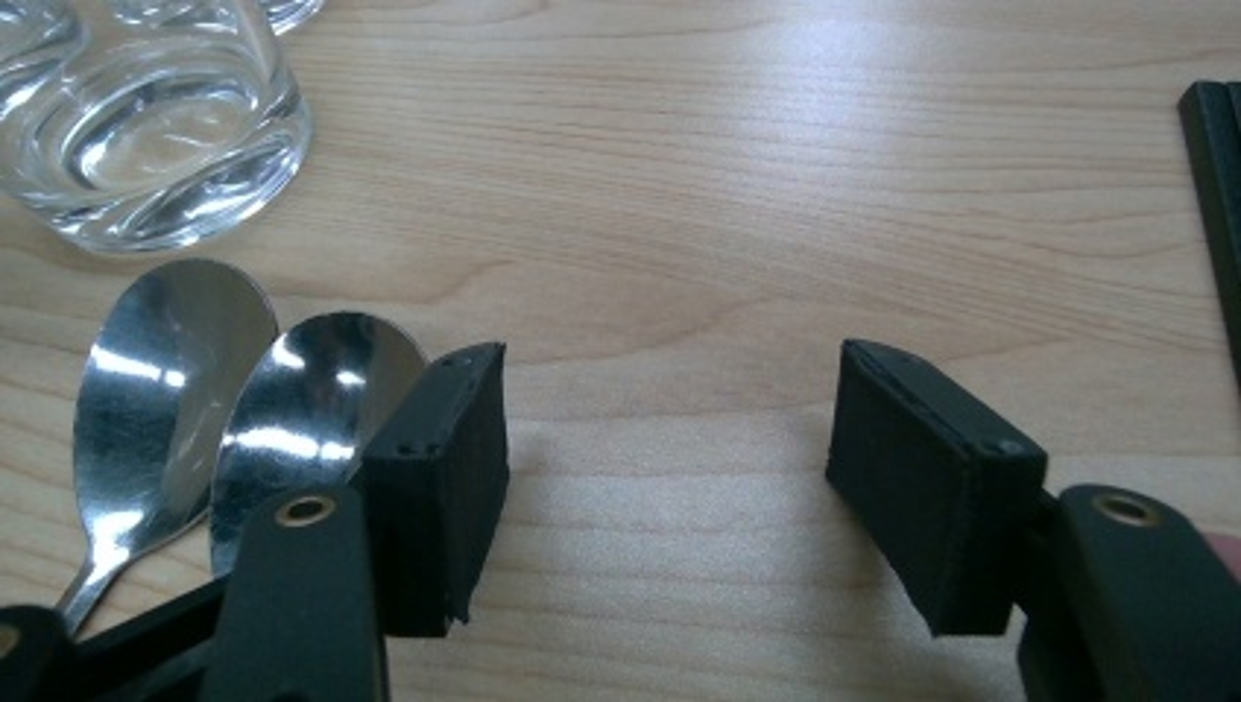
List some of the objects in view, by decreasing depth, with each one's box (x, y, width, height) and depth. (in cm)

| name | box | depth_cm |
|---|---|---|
| clear glass cup | [0, 0, 313, 254] | 15.3 |
| black plastic object | [1180, 82, 61, 301] | 13.9 |
| silver metal spoon | [56, 260, 222, 375] | 10.3 |
| silver metal spoon | [211, 313, 216, 263] | 9.7 |
| black plastic object | [825, 339, 223, 296] | 7.9 |
| black plastic object | [360, 342, 149, 296] | 7.4 |
| black plastic object | [64, 579, 164, 123] | 6.9 |
| black plastic object | [199, 486, 190, 216] | 5.9 |

